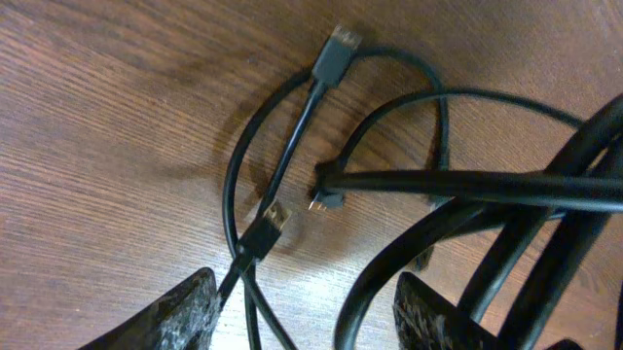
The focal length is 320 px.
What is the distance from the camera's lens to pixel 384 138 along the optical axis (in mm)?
195

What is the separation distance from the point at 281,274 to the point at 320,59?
13.4 centimetres

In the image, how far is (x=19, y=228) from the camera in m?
0.139

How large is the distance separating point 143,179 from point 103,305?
7.7cm

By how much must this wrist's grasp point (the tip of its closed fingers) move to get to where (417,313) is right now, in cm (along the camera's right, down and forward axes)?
(2.7, 0.1, -1.7)

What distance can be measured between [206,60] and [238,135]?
1.50 inches

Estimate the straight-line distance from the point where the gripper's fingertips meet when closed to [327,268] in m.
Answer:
0.128

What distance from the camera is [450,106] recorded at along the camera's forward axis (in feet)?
0.670

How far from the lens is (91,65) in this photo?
0.415 ft

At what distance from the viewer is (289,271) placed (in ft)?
0.678

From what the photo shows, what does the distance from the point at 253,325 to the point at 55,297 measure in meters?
0.101

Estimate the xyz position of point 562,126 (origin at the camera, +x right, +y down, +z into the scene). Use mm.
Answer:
(205, -40, 257)

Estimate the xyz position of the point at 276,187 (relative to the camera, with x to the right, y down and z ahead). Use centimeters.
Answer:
(-2.0, 0.6, 17.5)

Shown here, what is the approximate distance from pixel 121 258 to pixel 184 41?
11.3 cm

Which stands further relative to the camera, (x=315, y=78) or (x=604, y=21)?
(x=604, y=21)

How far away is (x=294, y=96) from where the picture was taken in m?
0.163

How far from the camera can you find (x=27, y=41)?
0.383 feet

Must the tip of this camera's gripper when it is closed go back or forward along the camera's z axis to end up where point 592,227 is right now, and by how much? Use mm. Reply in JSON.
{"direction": "back", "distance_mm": 22}

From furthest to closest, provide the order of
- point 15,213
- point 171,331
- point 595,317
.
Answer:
point 595,317, point 15,213, point 171,331

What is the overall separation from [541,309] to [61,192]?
0.181 meters

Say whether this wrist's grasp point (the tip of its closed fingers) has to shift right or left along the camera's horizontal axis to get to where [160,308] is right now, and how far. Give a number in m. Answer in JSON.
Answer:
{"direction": "left", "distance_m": 0.032}

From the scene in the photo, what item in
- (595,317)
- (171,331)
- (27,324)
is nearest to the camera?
(171,331)

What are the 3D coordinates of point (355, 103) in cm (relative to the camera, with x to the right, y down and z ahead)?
(2.4, -4.1, 17.8)

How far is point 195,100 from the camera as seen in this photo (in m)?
0.146

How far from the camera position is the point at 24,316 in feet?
0.507

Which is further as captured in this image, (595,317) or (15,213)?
(595,317)
